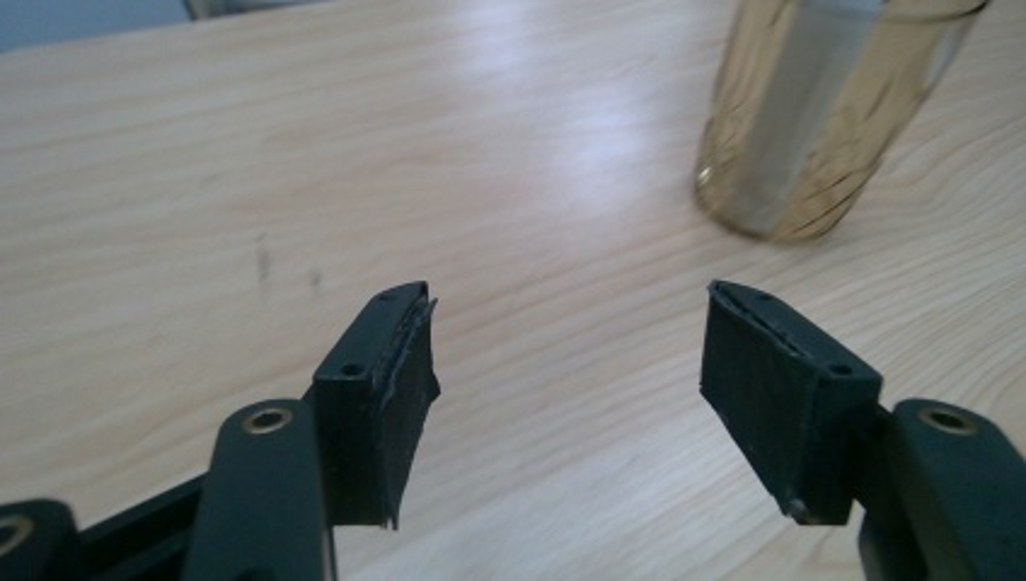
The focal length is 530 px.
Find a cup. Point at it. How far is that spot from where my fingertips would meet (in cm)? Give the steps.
Where the fingertips would meet: pixel (560, 299), depth ≈ 11.2 cm
Cup: pixel (836, 64), depth ≈ 17.1 cm
Ahead = object depth - fingertip depth = 17.1 - 11.2 = 5.9 cm
Right of the fingertips ≈ 9.6 cm
Down from the fingertips ≈ -7.6 cm
Distance = √(ahead² + right² + down²) = √(5.9² + 9.6² + (-7.6)²) = 13.6 cm
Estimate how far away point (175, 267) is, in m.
0.230
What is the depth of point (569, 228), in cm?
24.5
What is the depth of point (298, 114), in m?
0.308
